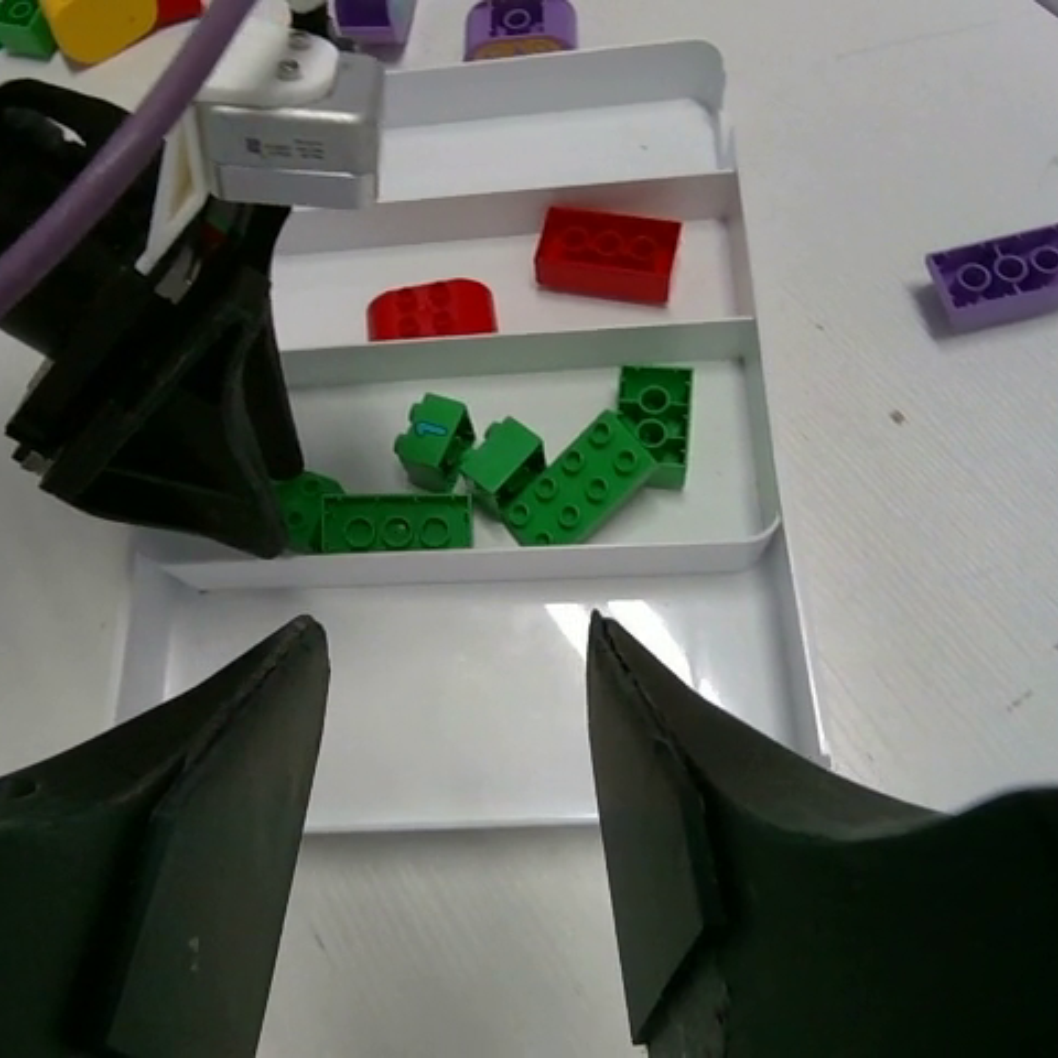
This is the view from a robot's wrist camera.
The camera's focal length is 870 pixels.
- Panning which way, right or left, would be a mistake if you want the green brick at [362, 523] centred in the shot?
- right
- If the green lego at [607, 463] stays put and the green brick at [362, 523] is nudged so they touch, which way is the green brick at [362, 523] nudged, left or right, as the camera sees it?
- right
